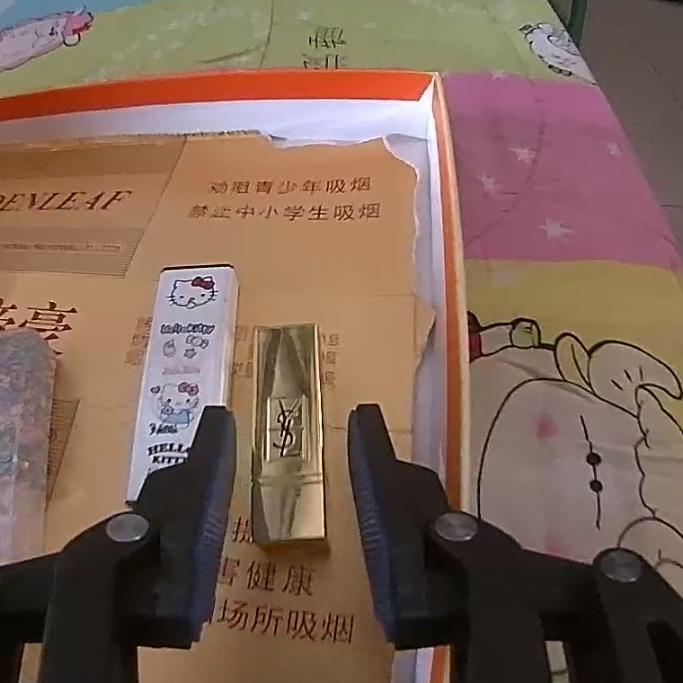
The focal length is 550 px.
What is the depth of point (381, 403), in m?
0.154
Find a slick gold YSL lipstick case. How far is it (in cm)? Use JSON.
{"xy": [289, 492], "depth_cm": 12.4}
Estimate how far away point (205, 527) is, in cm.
8.2
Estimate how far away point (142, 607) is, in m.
0.066
